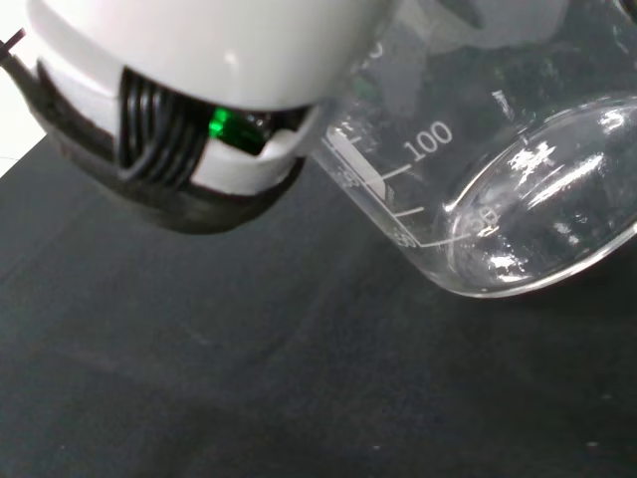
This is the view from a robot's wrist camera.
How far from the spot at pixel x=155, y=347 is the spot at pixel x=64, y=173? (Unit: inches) 11.2
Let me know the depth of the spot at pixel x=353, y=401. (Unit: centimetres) 15.2
